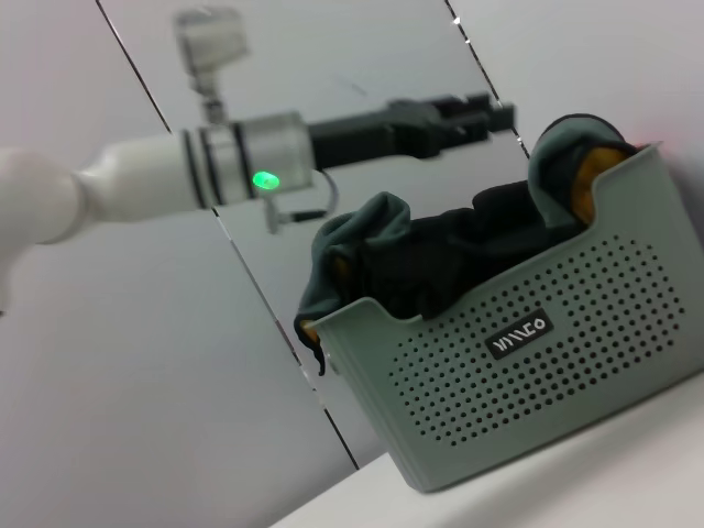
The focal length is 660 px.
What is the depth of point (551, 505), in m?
0.484
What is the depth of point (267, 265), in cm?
82.1
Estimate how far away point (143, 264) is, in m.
0.796
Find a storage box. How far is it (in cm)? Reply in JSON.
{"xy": [528, 364], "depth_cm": 57.7}
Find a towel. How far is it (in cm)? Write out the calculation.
Position in the image: (440, 248)
Endpoints: (301, 299), (598, 175)
Apparent size = √((598 − 301)² + (299 − 175)²) = 322 px
Actual size ≈ 30.5 cm
Distance from the camera = focal length × actual size / apparent size = 660 × 30.5 / 322 = 62.5 cm
